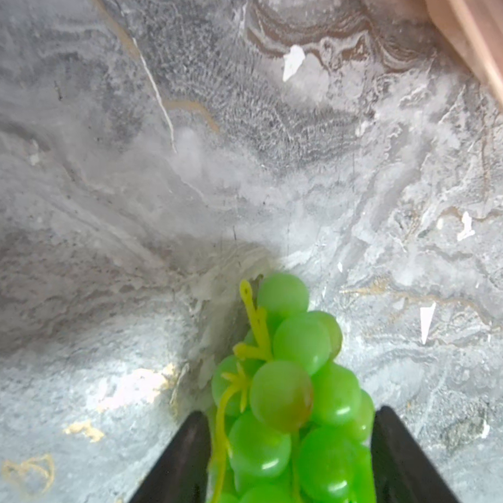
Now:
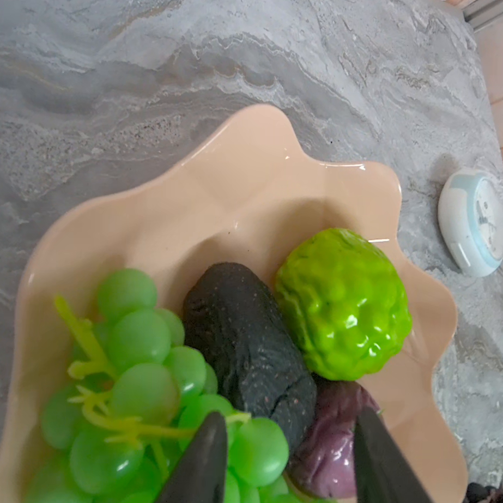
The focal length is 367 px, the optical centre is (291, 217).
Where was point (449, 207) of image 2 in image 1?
out of view
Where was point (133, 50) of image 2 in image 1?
out of view
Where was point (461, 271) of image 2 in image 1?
out of view
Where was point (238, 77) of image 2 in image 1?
out of view
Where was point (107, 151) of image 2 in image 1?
out of view
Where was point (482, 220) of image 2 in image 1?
out of view
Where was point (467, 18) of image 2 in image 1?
out of view
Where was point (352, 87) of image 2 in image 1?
out of view
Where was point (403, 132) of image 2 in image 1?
out of view
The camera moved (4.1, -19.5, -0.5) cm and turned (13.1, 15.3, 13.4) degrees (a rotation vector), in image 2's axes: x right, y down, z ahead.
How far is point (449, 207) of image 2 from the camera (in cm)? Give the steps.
Same point in image 1: out of view, so can't triangulate
Depth by eye ≈ 36.7 cm
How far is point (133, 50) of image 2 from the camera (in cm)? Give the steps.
Same point in image 1: out of view, so can't triangulate
Depth by eye ≈ 19.6 cm
